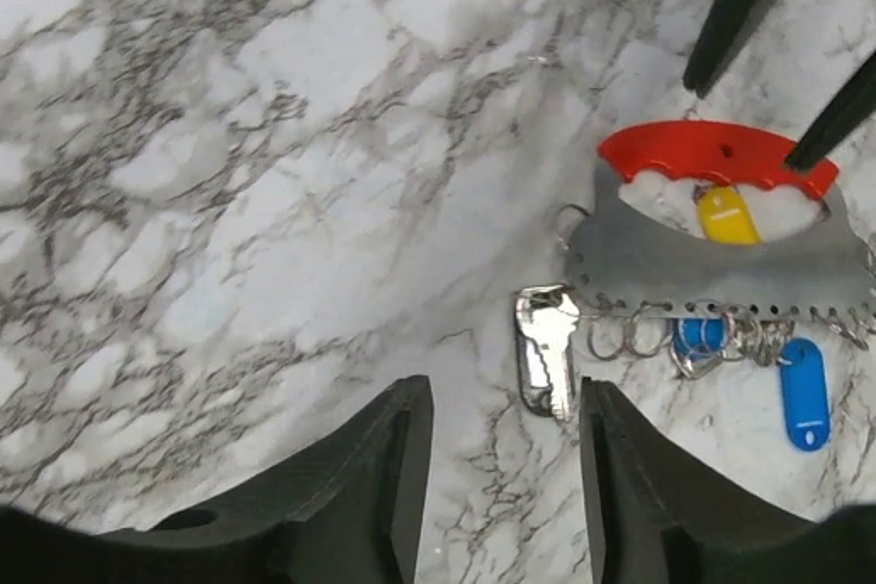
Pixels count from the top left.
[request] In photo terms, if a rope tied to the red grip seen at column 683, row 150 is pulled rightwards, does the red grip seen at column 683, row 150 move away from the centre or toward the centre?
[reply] Away from the centre.
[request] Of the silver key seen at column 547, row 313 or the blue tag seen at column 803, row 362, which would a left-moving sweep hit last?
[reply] The silver key.
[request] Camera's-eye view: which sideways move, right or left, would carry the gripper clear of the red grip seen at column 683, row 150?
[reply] Left.
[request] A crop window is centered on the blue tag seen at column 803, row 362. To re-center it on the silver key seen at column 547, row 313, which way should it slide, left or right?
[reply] Left.
